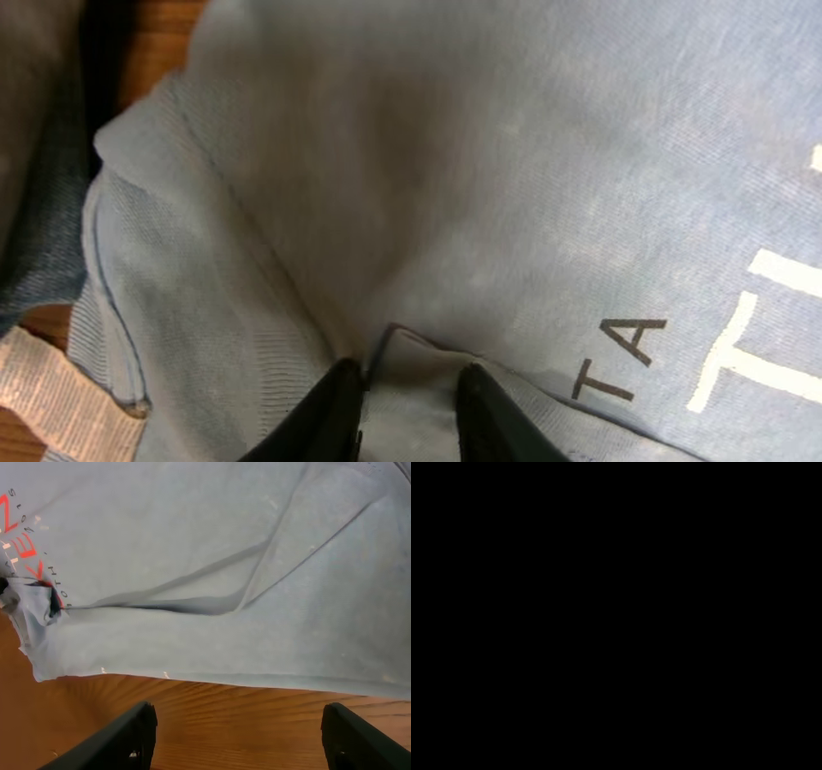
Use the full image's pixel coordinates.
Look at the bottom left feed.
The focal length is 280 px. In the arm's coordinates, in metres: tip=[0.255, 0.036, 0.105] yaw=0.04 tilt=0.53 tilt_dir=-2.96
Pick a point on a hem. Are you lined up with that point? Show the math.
Hem: at (309, 685)
Spot straight below the gripper: (327, 596)
Offset right in the image ≈ -0.002 m
Offset up in the image ≈ -0.079 m
Image right, in the arm's axes = (cos(yaw), sin(yaw)) = (cos(0.04), sin(0.04)) = (0.999, 0.040)
Image up, in the arm's axes = (-sin(yaw), cos(yaw)) = (-0.040, 0.999)
Move = offset right × image right + offset up × image up = -0.002 × (0.999, 0.040) + (-0.079) × (-0.040, 0.999) = (0.001, -0.079) m
Goal = tip + move = (0.255, 0.036) + (0.001, -0.079) = (0.256, -0.043) m
Distance to move = √(0.001² + (-0.079)²) = 0.079 m
Lined up (within 0.02 m)? 0.079 ≥ 0.02, so no
